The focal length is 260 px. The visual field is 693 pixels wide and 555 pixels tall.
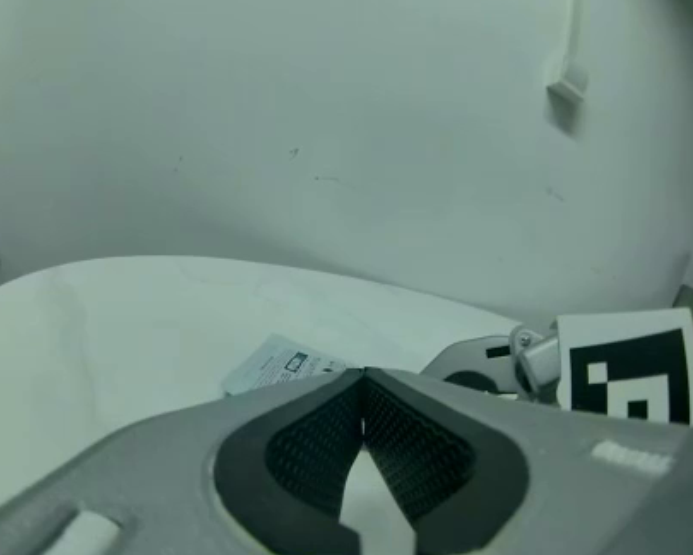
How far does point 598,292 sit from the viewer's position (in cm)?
58.8

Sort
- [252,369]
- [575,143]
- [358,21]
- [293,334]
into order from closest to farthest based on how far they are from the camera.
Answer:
[252,369], [293,334], [358,21], [575,143]

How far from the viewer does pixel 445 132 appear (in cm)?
44.6

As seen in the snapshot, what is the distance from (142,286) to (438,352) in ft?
1.418

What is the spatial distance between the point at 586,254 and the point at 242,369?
0.828 metres

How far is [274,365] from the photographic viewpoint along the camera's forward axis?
27.3cm

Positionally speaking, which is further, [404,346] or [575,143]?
[575,143]

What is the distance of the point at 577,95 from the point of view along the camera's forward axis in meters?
0.355

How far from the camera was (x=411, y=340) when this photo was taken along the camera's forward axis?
1.280ft

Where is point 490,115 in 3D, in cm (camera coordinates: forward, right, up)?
(42.6, 29.9, 33.5)

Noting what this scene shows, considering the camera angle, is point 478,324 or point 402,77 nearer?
point 402,77

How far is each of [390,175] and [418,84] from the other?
0.194m

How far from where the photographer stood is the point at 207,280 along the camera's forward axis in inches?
14.87

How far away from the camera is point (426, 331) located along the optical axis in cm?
42.5

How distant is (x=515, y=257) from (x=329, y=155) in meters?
0.492

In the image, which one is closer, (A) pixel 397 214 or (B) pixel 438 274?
(A) pixel 397 214

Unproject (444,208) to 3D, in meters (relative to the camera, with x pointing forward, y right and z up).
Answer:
(0.505, 0.205, 0.144)

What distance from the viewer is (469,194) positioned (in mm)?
493

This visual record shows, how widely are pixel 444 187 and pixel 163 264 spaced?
0.534m

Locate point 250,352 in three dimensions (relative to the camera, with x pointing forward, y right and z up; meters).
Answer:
(0.280, -0.106, -0.084)

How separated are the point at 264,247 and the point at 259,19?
0.480 m

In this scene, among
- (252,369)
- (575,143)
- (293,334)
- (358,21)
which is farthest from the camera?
(575,143)

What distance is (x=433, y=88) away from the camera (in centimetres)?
41.1
